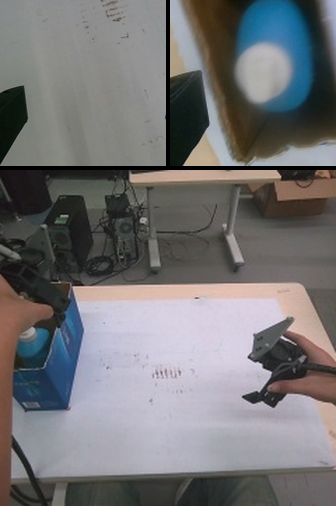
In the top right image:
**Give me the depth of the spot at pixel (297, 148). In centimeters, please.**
approx. 35.7 centimeters

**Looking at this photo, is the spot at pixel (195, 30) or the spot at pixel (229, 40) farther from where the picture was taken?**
the spot at pixel (229, 40)

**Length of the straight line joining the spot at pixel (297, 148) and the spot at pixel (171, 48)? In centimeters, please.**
approx. 24.8 centimeters

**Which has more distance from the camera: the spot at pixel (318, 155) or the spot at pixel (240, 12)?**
the spot at pixel (318, 155)

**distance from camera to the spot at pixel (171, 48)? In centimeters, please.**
approx. 40.6 centimeters

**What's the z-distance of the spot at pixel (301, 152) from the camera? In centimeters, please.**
approx. 35.6 centimeters

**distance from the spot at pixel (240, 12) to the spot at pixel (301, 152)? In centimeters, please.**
approx. 21.8 centimeters

